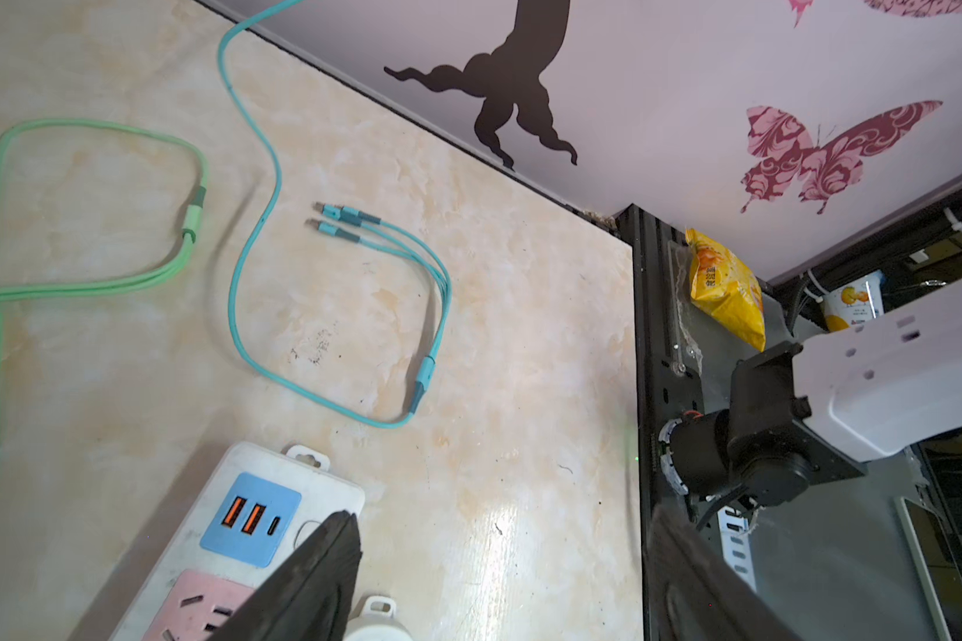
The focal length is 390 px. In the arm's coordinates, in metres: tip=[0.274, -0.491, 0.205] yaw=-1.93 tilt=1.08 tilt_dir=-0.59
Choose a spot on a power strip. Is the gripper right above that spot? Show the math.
Power strip: pixel (266, 499)
Where the gripper would land: (372, 560)
Gap right in the picture ≈ -0.064 m
Gap up in the picture ≈ 0.025 m
Picture right, in the arm's axes = (cos(yaw), sin(yaw)) = (cos(-1.93), sin(-1.93)) = (-0.352, -0.936)
Picture up, in the arm's axes = (-sin(yaw), cos(yaw)) = (0.936, -0.352)
Move = gap right × picture right + gap up × picture up = -0.064 × (-0.352, -0.936) + 0.025 × (0.936, -0.352) = (0.046, 0.051) m
New position = tip + move = (0.274, -0.491) + (0.046, 0.051) = (0.320, -0.440) m
Length of the move = √(0.046² + 0.051²) = 0.069 m
Lined up (within 0.02 m)? 0.069 ≥ 0.02, so no
